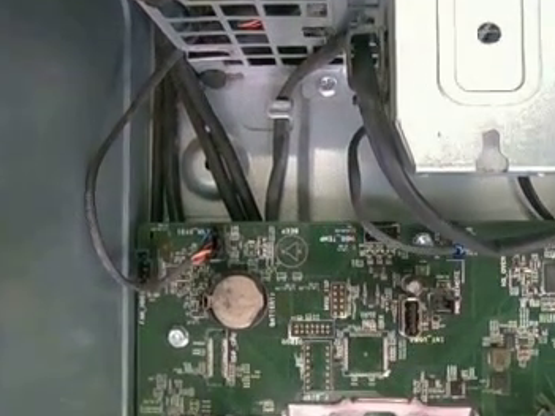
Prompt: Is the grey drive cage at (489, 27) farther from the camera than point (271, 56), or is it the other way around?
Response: point (271, 56)

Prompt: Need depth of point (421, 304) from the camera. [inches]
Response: 9.3

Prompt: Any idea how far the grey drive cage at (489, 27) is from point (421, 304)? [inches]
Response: 4.5

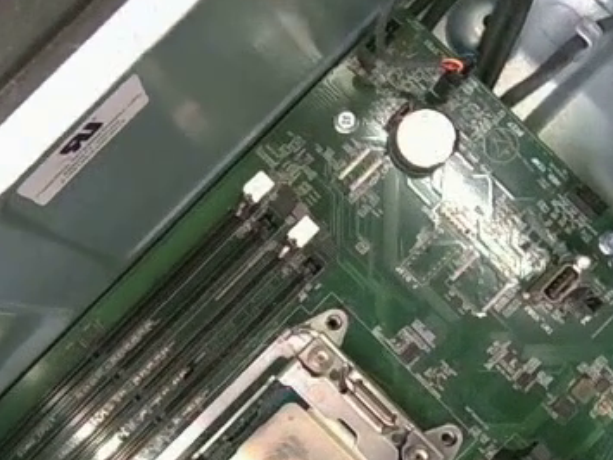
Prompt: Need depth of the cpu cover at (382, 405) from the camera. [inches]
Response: 9.0

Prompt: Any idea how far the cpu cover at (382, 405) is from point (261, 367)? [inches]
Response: 1.7

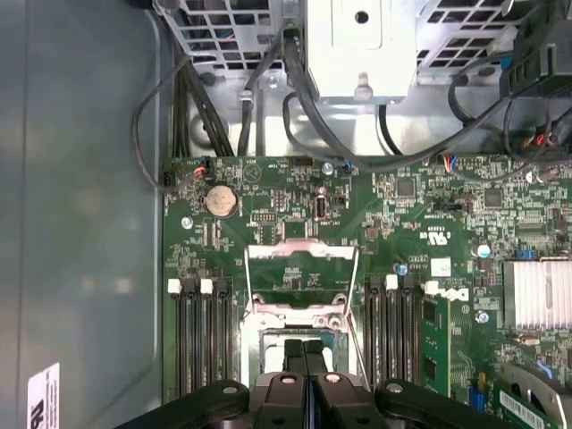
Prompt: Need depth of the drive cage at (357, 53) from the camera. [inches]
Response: 6.2

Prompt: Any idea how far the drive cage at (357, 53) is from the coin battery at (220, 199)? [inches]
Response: 4.8

